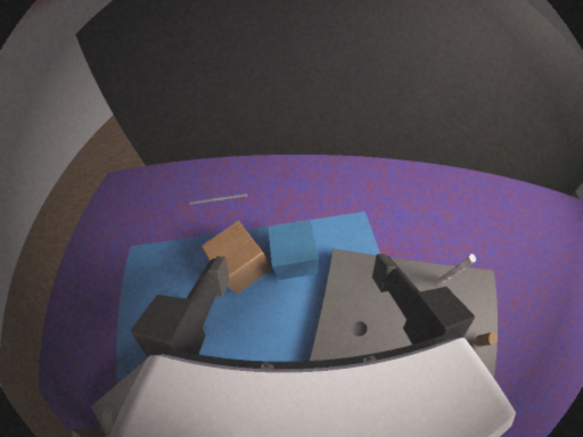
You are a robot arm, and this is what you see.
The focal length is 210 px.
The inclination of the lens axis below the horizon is 56 degrees.
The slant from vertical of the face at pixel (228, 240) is 90 degrees.
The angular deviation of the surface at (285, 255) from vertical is 90 degrees.
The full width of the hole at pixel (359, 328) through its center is 1.4 cm.
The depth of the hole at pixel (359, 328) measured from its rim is 0.5 cm.
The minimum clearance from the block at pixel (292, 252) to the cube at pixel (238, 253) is 0.6 cm.
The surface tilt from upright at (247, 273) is 0 degrees.
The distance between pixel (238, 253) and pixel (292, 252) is 4.6 cm.
